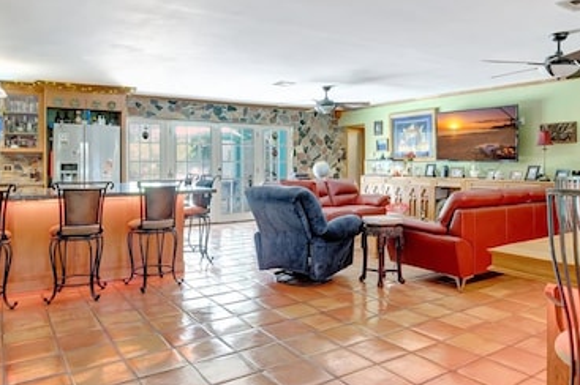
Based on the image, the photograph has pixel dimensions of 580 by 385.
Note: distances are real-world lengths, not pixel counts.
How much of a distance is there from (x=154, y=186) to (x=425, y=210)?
5.66m

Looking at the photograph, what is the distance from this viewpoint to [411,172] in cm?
924

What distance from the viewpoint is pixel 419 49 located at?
16.9ft

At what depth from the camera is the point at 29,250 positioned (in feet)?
14.3

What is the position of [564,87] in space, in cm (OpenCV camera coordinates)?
(425, -163, 689)

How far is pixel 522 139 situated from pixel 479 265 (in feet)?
13.0

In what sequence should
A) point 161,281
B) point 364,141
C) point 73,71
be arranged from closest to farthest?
point 161,281
point 73,71
point 364,141

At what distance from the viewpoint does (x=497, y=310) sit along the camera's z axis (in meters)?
3.74

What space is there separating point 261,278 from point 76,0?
3042 millimetres

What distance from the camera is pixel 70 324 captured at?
11.6 ft

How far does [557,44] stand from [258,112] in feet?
19.9

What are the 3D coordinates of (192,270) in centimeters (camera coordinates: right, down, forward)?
(-110, 87, 521)

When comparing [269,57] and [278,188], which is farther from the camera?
[269,57]

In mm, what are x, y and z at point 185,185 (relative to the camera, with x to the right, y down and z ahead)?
(-1420, -108, 6298)

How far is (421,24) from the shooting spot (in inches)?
165

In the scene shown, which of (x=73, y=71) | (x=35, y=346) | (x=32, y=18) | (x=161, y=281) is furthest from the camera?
(x=73, y=71)

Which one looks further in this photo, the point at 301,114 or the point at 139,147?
the point at 301,114

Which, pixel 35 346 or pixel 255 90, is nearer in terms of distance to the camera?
pixel 35 346

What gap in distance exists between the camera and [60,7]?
3.73 metres

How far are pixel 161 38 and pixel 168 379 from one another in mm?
3408

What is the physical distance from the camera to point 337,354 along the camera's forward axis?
9.59 feet

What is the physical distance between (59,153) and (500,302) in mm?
6453

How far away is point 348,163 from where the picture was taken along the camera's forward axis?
36.8ft
